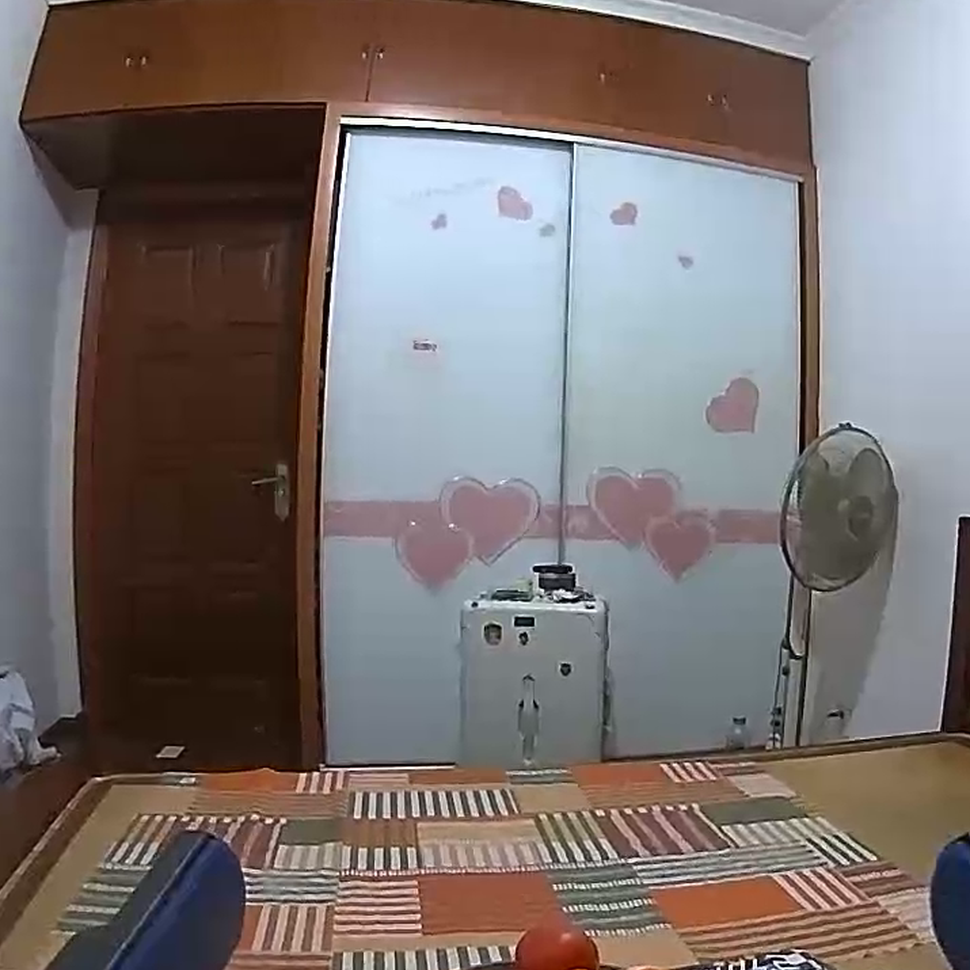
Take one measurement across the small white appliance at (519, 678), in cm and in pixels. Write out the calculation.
Actual size ≈ 35.7 cm
Opposite edges: (461, 678), (605, 680)
Size in the image = √((605 − 461)² + (680 − 678)²) = 144 px
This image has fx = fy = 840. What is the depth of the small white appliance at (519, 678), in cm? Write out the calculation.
Depth = focal length × actual size / size in the image = 840 × 35.7 / 144 = 208.3 cm
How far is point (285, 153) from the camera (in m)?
2.367
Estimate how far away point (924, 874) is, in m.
1.126
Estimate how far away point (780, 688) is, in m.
2.388
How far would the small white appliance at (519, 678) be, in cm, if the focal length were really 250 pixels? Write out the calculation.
Depth = focal length × actual size / size in the image = 250 × 35.7 / 144 = 62.0 cm
